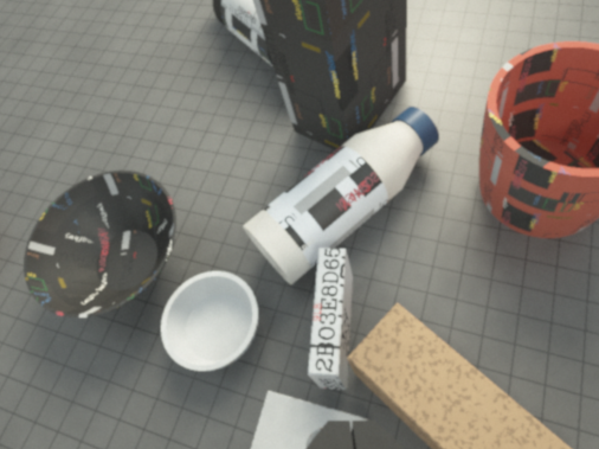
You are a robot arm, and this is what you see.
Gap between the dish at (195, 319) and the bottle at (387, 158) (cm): 2.0 cm
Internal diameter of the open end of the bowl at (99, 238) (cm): 9.5 cm
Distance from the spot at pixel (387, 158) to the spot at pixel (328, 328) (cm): 10.6 cm
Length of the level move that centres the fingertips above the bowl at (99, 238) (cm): 19.7 cm
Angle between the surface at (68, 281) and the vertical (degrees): 39°
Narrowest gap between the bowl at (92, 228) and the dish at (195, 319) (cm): 1.4 cm
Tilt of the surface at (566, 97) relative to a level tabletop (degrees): 86°
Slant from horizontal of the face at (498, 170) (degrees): 88°
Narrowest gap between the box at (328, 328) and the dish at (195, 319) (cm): 3.6 cm
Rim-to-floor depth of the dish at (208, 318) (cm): 1.6 cm
